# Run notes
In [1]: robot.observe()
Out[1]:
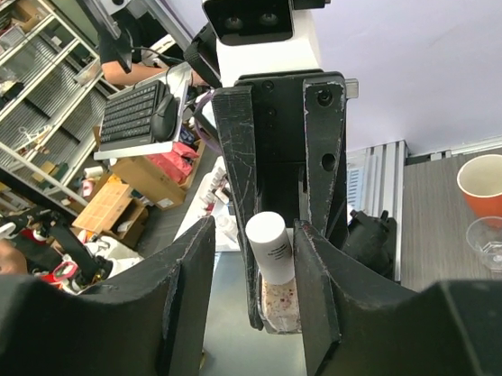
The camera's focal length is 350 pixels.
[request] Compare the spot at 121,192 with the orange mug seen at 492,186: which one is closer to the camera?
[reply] The orange mug seen at 492,186
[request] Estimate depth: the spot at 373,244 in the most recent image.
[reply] 0.55 metres
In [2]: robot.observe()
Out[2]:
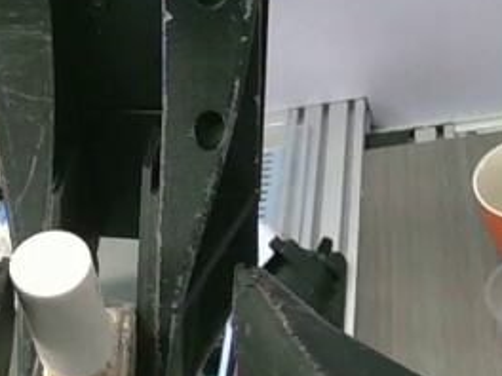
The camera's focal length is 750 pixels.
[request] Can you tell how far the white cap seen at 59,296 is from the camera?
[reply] 0.13 metres
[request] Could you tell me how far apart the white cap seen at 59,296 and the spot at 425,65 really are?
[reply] 0.74 metres
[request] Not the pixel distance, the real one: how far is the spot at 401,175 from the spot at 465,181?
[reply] 0.06 metres
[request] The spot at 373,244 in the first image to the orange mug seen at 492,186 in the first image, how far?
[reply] 0.21 metres
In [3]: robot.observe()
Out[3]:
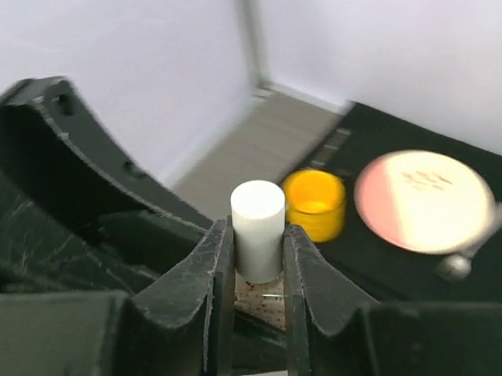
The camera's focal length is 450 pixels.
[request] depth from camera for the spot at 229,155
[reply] 0.88 metres
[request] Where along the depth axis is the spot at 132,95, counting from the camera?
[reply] 0.79 metres
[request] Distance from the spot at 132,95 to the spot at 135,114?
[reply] 0.04 metres
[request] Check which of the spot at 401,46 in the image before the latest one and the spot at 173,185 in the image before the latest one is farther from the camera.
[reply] The spot at 401,46 in the image before the latest one
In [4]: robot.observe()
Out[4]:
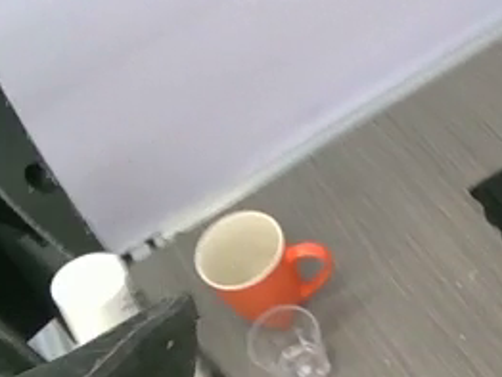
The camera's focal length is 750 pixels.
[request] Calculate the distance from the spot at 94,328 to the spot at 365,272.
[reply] 0.58 metres
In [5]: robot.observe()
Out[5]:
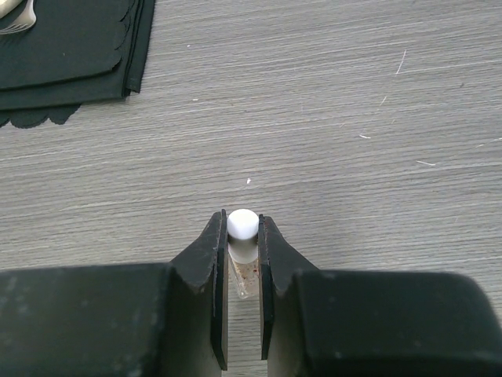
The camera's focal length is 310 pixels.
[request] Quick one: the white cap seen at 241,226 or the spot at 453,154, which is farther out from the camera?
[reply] The spot at 453,154
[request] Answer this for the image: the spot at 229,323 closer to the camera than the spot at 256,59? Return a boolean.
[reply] True
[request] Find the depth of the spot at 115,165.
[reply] 0.25 metres
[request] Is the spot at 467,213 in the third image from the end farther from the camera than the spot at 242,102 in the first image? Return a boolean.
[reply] True
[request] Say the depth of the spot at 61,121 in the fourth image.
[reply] 0.79 metres
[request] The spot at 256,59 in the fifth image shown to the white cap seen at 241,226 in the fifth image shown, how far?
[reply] 0.19 metres
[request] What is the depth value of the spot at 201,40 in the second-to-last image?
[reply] 0.79 metres
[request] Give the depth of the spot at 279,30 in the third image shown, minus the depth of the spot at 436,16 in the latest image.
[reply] 0.62 metres
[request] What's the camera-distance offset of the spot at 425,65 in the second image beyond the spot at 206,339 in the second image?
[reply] 0.62 metres
